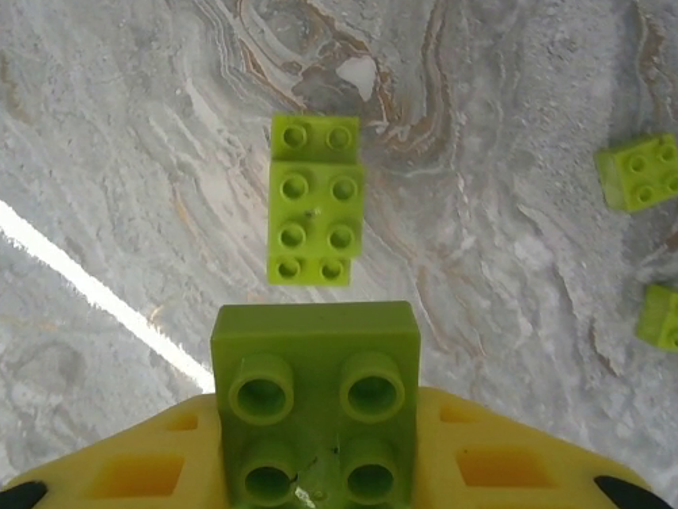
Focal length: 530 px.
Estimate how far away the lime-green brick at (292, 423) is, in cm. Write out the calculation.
Actual size ≈ 3.0 cm
Edges: (222, 423), (414, 423)
Size in the image = 414 - 222 = 192 px
Depth = focal length * actual size / size in the image = 530 * 3.0 / 192 = 8.3 cm
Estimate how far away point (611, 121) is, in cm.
27.6
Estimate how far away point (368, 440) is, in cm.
8.2
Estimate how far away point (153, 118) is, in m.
0.258
